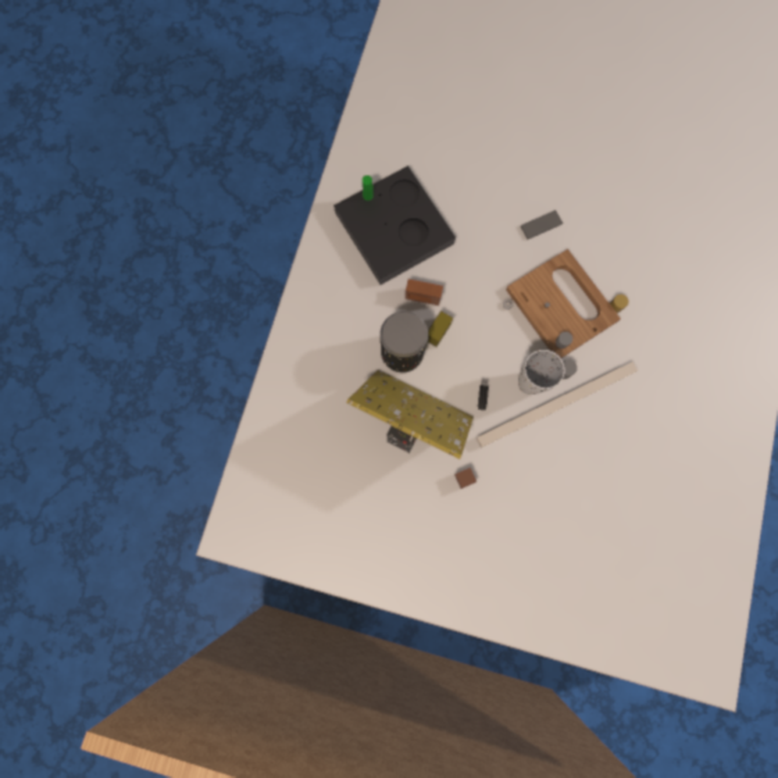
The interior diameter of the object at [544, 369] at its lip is 59 millimeters.
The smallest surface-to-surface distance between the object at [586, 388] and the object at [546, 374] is 21 millimeters.
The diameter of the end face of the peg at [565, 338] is 23 millimeters.
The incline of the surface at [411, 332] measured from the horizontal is 0 deg.
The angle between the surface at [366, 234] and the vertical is 90 deg.
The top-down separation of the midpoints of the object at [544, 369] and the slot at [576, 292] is 177 millimeters.
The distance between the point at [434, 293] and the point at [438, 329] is 63 millimeters.
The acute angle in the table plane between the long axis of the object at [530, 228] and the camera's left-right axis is 25 deg.
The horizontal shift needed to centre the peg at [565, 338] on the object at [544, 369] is 86 millimeters.
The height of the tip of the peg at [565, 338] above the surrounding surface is 21 millimeters.
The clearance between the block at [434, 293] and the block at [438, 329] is 21 millimeters.
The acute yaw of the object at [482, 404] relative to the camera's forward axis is 7 deg.
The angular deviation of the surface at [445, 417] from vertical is 31 deg.
